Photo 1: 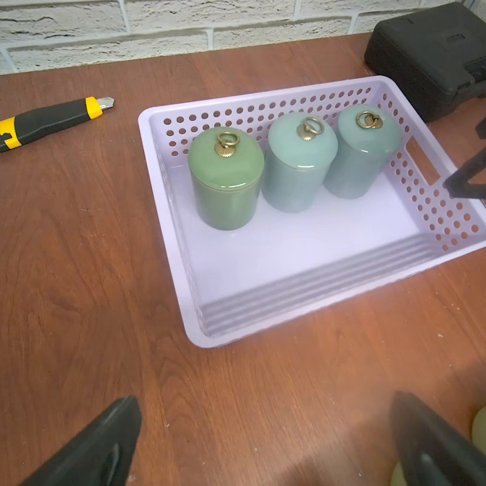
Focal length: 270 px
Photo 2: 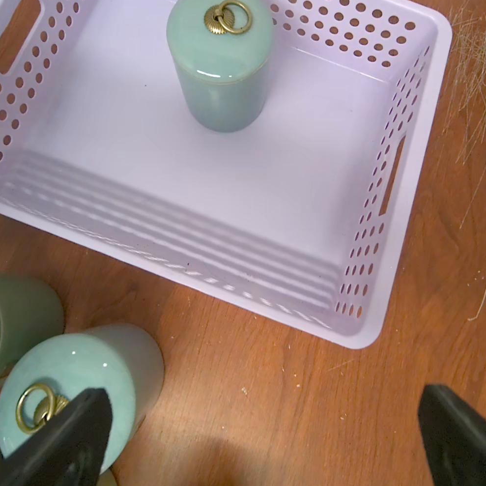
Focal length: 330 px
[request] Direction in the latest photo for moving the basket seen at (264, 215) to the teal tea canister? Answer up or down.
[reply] up
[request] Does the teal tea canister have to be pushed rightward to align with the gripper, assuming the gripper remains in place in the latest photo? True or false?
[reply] true
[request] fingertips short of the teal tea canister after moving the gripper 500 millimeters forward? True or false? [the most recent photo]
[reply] false
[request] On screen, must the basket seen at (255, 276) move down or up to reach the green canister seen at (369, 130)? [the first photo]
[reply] up
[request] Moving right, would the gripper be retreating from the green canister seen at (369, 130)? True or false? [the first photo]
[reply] false
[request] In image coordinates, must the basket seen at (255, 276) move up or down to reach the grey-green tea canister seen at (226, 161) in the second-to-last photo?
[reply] up
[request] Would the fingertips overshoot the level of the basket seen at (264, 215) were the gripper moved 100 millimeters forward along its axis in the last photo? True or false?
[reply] false
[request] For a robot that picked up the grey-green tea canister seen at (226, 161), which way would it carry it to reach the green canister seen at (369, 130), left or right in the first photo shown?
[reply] right
